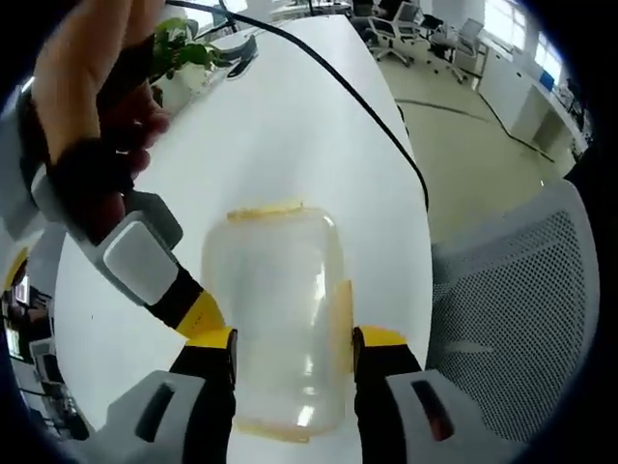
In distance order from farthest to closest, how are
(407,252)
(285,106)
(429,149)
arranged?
(429,149)
(285,106)
(407,252)

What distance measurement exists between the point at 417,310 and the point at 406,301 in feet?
0.06

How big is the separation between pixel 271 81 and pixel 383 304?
18.88 inches

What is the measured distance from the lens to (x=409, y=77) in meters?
1.46

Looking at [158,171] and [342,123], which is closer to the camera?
[342,123]

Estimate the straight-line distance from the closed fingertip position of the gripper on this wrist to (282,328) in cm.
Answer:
7.5

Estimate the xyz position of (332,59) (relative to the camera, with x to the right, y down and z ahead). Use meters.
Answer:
(0.074, -0.446, 0.377)

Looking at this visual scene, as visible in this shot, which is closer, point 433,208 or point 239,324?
point 239,324

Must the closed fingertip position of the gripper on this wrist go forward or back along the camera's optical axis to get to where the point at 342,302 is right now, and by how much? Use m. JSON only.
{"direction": "forward", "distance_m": 0.064}

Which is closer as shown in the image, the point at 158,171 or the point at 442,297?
the point at 442,297

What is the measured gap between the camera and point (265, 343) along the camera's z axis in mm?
178

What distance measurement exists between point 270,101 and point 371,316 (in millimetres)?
390

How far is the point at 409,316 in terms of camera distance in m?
0.17

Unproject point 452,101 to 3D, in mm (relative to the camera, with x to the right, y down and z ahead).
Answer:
(1456, -1301, 1271)

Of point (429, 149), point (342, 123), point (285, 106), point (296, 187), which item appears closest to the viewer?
point (296, 187)

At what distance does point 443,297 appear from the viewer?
17.7cm

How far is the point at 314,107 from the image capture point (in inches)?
11.79

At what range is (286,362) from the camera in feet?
0.57

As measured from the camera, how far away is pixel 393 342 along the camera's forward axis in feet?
0.26

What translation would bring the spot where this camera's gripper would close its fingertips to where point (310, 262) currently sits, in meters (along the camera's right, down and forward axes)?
(0.009, -0.021, 0.084)

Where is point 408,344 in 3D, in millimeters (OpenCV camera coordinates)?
(103, 108, 159)

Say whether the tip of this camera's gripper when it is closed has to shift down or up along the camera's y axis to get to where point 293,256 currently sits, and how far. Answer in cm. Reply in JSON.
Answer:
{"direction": "up", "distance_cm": 2.7}

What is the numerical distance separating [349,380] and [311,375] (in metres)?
0.04

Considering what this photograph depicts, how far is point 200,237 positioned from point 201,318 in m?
0.18

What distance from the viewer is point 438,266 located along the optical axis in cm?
18.5

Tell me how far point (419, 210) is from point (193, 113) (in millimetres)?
521

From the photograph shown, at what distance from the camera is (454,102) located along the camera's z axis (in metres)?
1.26
